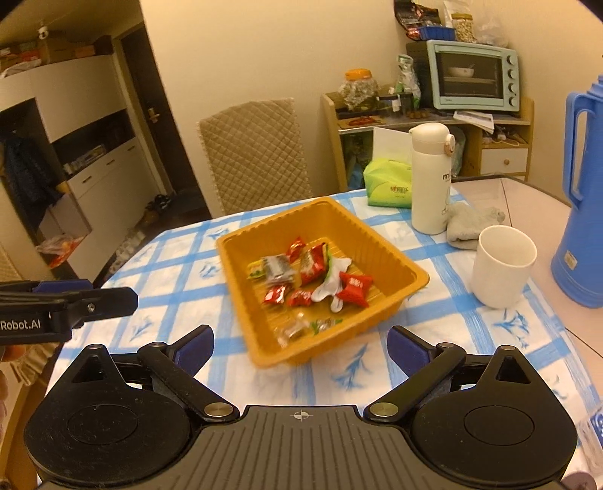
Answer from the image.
**Which object lies further away from the lens, the orange tray near <381, 249> or the table near <181, 302>?
a) the orange tray
b) the table**
b

**Give me the depth of the snacks near <313, 277>.
a) 21.5 centimeters
b) 158.7 centimeters
c) 41.8 centimeters
d) 81.4 centimeters**
c

**Check which of pixel <93, 111> and pixel <462, 220> is farther from the camera.
a) pixel <93, 111>
b) pixel <462, 220>**
a

**Which is at less depth: pixel <264, 238> or pixel <492, 227>?
a) pixel <264, 238>
b) pixel <492, 227>**
b

